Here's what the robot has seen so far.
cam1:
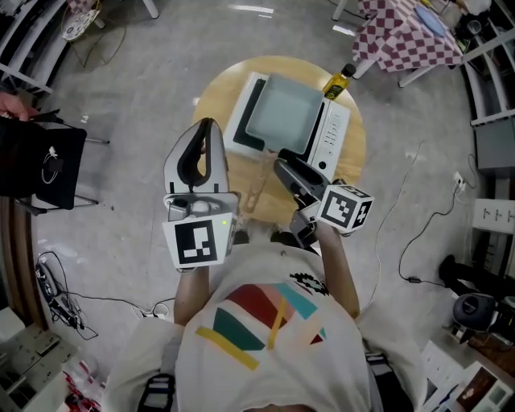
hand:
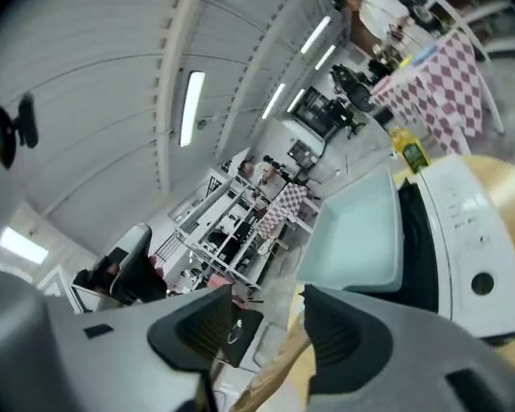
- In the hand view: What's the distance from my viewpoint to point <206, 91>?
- Estimated at 2.23 metres.
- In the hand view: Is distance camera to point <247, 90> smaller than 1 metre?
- nope
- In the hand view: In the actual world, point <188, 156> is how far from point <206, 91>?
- Around 1.52 metres, point to point.
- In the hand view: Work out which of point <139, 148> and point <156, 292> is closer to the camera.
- Looks like point <156, 292>.
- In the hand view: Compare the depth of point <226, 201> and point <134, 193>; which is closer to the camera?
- It's point <134, 193>.
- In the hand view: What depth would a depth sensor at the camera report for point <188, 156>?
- Maybe 3.20 metres.
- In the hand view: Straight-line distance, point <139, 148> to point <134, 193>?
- About 0.93 metres.
